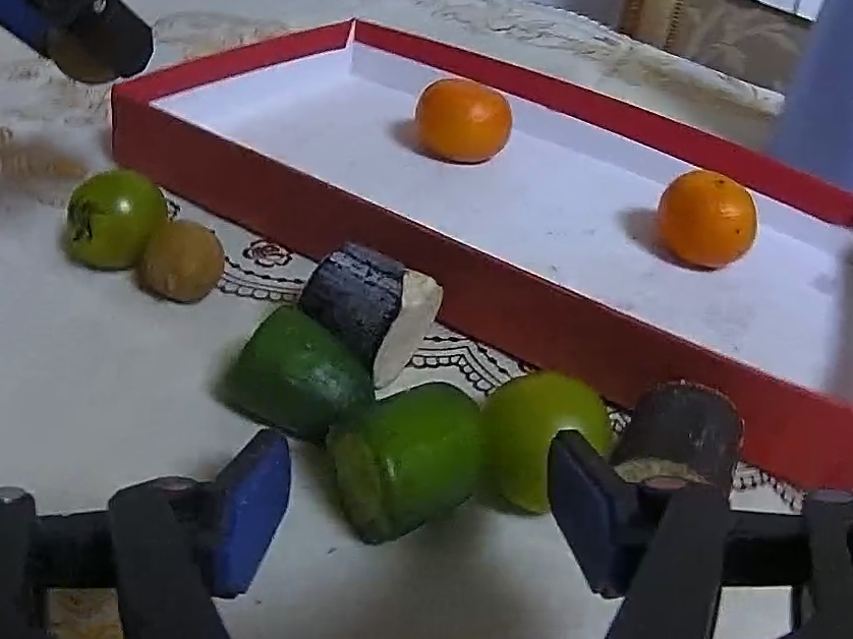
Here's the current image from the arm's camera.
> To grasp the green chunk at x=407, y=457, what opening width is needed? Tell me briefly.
Just about 3.6 cm.
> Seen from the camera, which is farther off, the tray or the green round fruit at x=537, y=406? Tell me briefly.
The tray.
